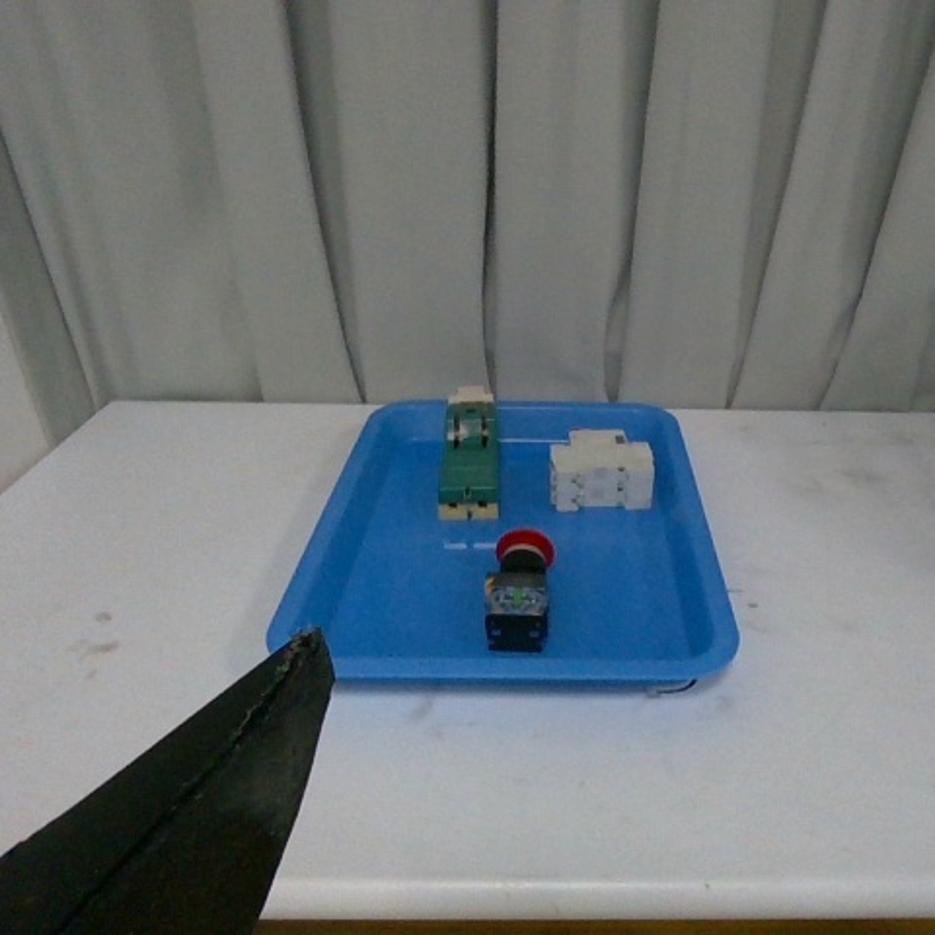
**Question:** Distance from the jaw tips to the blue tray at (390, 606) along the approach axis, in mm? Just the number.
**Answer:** 312

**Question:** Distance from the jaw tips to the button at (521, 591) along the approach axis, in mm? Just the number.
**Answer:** 292

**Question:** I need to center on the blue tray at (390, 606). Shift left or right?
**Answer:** left

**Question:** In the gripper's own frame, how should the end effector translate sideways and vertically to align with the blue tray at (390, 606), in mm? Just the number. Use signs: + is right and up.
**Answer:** [-118, -250]

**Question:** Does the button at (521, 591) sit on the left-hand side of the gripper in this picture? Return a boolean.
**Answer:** true

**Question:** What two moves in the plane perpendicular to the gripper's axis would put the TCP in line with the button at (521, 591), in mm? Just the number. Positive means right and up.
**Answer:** [-33, -221]

